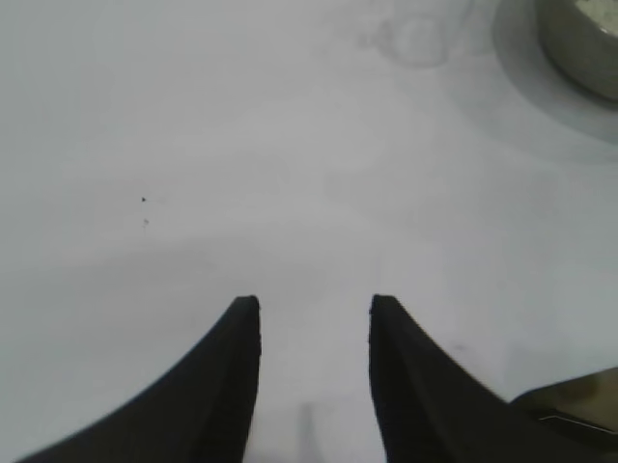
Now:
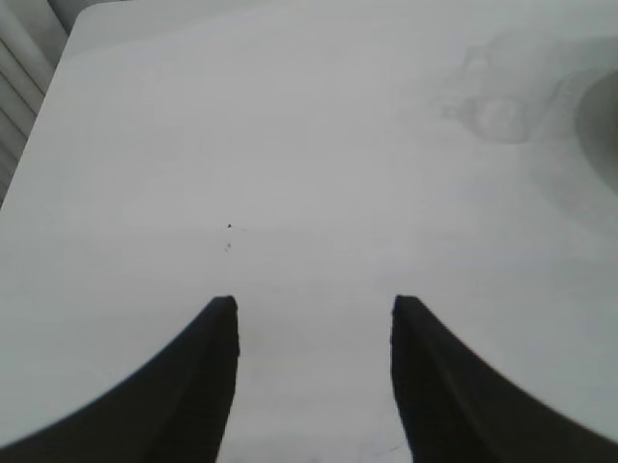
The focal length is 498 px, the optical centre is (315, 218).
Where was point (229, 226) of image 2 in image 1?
[143, 199]
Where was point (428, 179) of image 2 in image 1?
[351, 117]
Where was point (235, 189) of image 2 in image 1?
[146, 155]
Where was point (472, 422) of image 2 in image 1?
on the gripper
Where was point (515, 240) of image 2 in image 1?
[443, 170]
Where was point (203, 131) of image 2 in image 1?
[99, 92]
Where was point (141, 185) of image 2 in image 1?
[39, 164]
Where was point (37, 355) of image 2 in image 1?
out of view
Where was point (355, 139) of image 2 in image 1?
[270, 81]
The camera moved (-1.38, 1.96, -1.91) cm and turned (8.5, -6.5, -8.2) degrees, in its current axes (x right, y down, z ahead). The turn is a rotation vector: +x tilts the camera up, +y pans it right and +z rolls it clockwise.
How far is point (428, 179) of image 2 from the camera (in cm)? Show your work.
Same point in image 1: (351, 117)
Lens distortion: small
With the camera's turn undone = (351, 117) rotated by (-8.5, 6.5, 8.2) degrees = (416, 201)
Disparity in y = 201 - 179 = 22 px
Pixels from centre = 201 - 218 = -17 px
Depth = (focal length · move down - pixels from centre · move ahead) / disparity = (498 · 1.96 - (-17) · (-1.91)) / 22 = (976.08 - 32.47) / 22 = 943.61 / 22 = 42.9 cm
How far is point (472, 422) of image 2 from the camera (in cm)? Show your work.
Same point in image 1: it moves with the camera, so can't triangulate
Depth ≈ 7.0 cm
